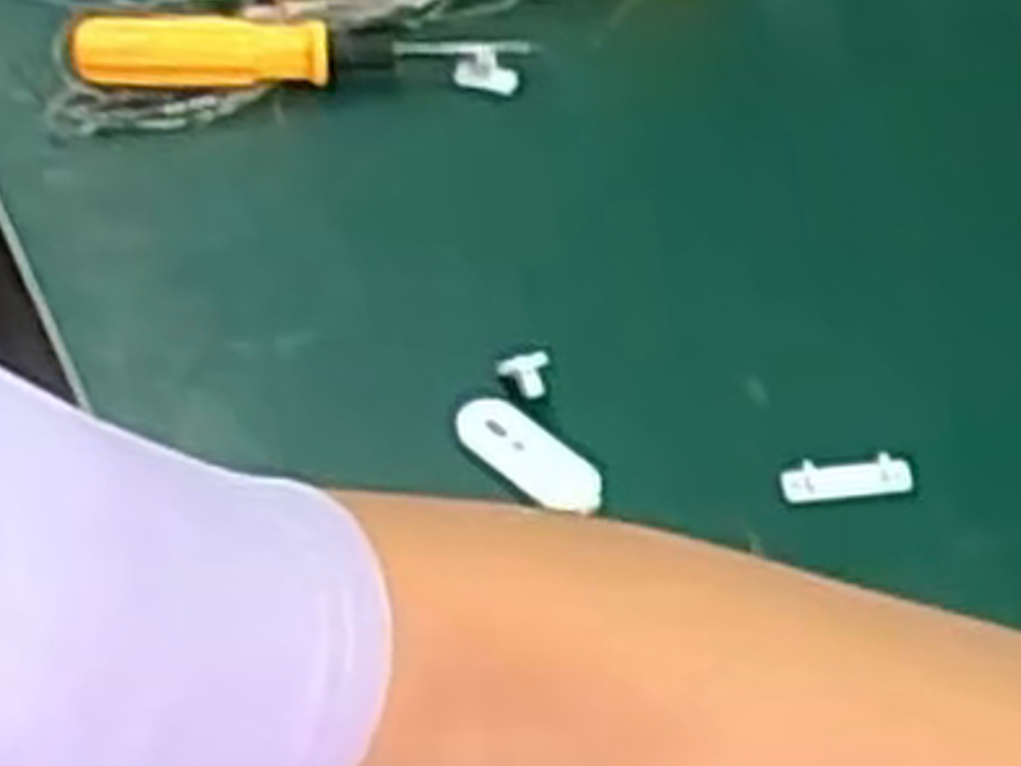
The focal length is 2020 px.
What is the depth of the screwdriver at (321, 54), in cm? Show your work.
Edge pixels: (64, 52), (531, 52)
Actual size across the view ≈ 15.5 cm
Apparent size = 531 - 64 = 467 px
Distance = focal length * actual size / apparent size = 2020 * 15.5 / 467 = 67.0 cm
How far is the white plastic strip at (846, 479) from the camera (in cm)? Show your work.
Edge pixels: (779, 485), (913, 471)
Actual size across the view ≈ 3.9 cm
Apparent size = sqrt((913 - 779)^2 + (485 - 471)^2) = 135 px
Distance = focal length * actual size / apparent size = 2020 * 3.9 / 135 = 58.4 cm
